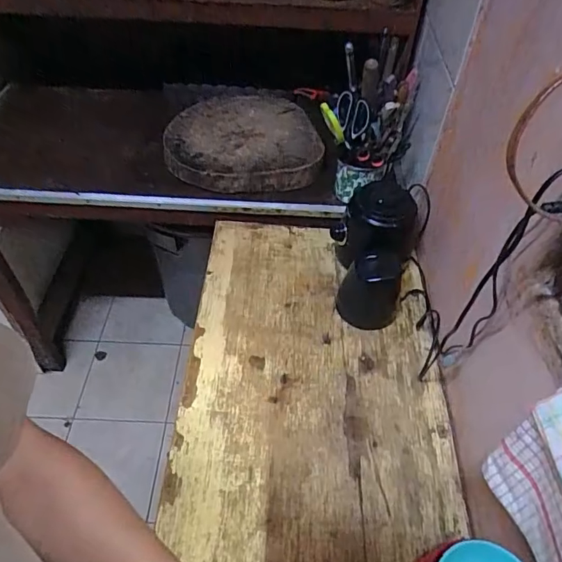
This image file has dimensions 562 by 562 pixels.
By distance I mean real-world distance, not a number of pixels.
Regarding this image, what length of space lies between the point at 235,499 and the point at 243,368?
21.9cm

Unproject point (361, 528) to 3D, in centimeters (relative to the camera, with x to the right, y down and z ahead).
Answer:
(11.3, 34.9, 67.1)

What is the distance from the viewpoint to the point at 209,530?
0.660 metres

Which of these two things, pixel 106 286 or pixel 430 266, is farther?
pixel 106 286

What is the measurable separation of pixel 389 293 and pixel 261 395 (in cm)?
29.4

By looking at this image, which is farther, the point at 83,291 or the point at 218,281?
the point at 83,291

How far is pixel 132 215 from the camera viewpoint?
1141 mm

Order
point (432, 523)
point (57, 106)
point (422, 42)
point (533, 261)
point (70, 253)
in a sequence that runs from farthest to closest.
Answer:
point (70, 253) > point (57, 106) > point (422, 42) > point (432, 523) > point (533, 261)

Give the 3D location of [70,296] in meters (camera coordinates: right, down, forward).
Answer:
(-0.905, 0.067, 2.050)

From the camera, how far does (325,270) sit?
1.002 metres

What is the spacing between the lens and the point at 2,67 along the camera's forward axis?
4.235 ft

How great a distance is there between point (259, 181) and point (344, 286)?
35.8 cm

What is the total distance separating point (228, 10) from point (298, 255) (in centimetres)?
58.2

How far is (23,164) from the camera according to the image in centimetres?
133.8

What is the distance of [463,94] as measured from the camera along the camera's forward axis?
834 mm

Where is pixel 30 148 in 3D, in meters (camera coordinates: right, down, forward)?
(-0.705, -0.374, 1.344)

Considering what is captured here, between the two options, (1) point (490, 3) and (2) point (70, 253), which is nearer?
(1) point (490, 3)

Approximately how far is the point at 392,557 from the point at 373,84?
875 millimetres

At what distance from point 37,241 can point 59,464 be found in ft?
5.654

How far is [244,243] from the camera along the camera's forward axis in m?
1.032

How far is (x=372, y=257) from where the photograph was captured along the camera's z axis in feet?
2.881

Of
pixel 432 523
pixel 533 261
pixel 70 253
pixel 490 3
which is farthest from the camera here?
pixel 70 253

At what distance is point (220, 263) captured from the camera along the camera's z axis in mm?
988
